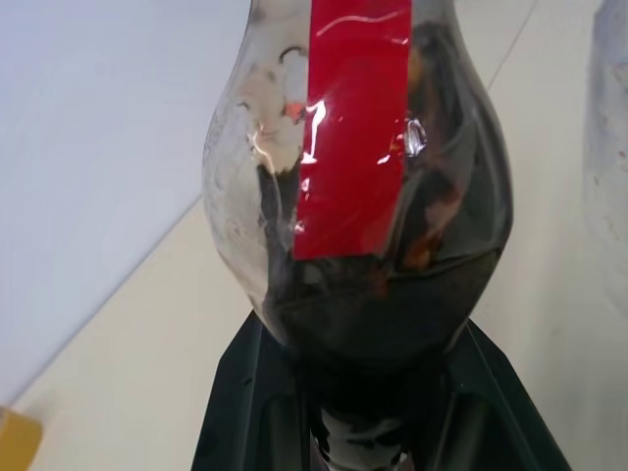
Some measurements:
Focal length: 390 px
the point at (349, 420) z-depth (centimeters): 6.6
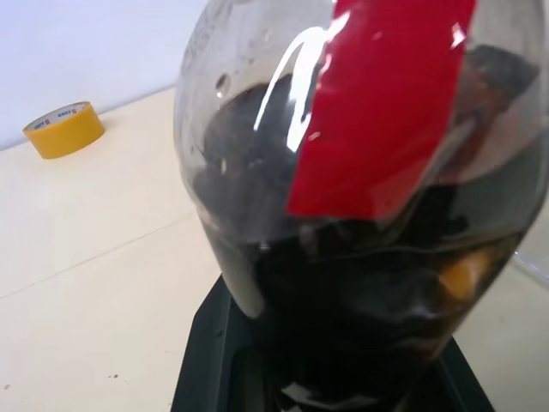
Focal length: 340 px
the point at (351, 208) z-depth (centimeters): 7.4
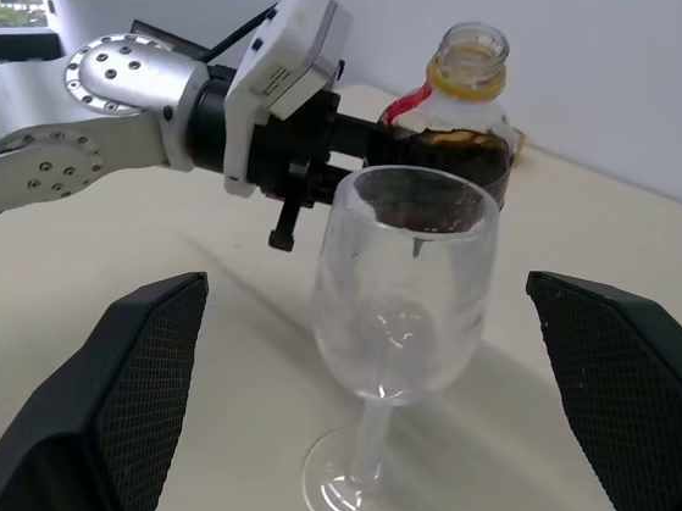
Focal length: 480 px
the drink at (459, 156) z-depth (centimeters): 22.3
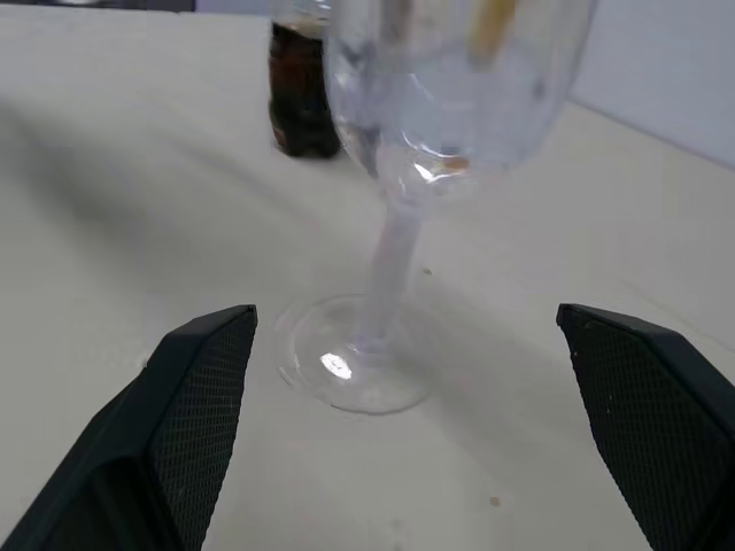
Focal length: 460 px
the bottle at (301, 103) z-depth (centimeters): 31.9
